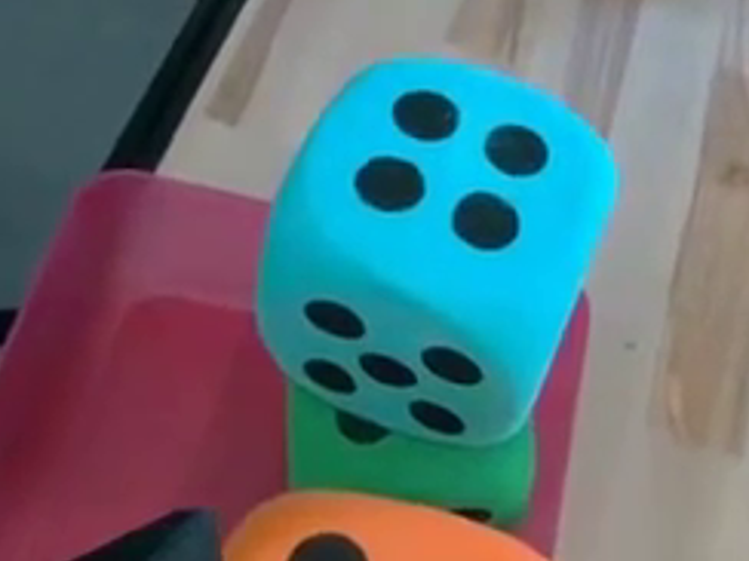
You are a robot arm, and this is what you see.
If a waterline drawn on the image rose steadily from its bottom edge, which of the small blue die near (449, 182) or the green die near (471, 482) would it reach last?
The small blue die.
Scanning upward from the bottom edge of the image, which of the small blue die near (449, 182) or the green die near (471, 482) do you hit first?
The green die.
